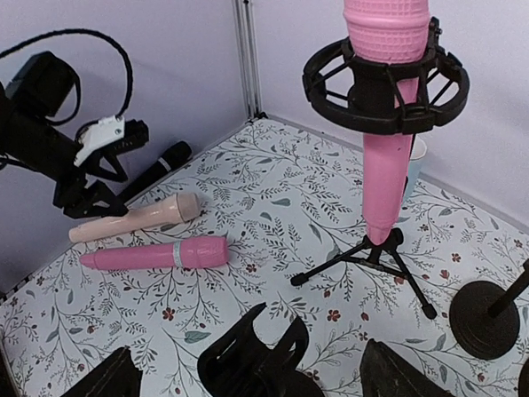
Operator: is the tripod at (x=396, y=242) left or right of the clip stand at (x=259, y=386) in this picture?
Robot: Right.
Operator: The tripod at (x=396, y=242) stays where it is. Does the pink microphone at (x=201, y=251) need to be moved left or right to reach it?
Robot: Right.
Operator: Does forward motion of 40 centimeters put the gripper's fingertips on the near side of the point level with the tripod at (x=396, y=242)? Return a boolean.
Robot: False
Operator: To head to the clip stand at (x=259, y=386), should the tripod at (x=396, y=242) move down or up in the image?
Robot: Down.
Operator: In this photo, which way must the clip stand at (x=259, y=386) travel vertically to reach the pink microphone at (x=201, y=251): up or down?
Robot: Up.
Operator: Along the camera's depth axis, is the pink microphone at (x=201, y=251) closer or farther than the clip stand at (x=259, y=386)?
Robot: Farther.
